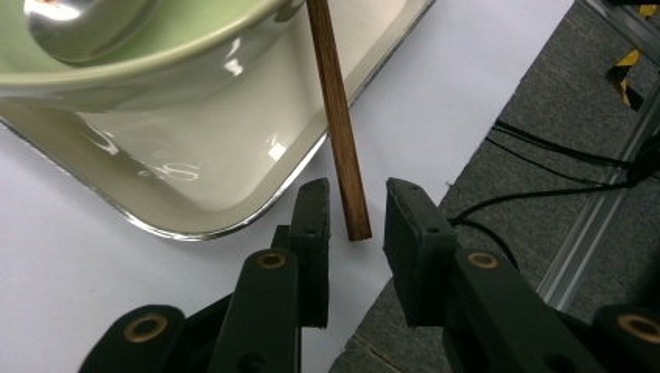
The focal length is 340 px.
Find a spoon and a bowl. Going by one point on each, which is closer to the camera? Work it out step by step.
Spoon: at (81, 28), depth ≈ 9.5 cm
Bowl: at (204, 39), depth ≈ 5.7 cm
Compare the depths: 5.7 < 9.5
Answer: bowl
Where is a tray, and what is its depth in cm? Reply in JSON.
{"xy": [190, 165], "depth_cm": 11.7}
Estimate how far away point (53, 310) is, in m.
0.106
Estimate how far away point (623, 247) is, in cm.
87.0
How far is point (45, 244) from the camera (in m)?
0.108
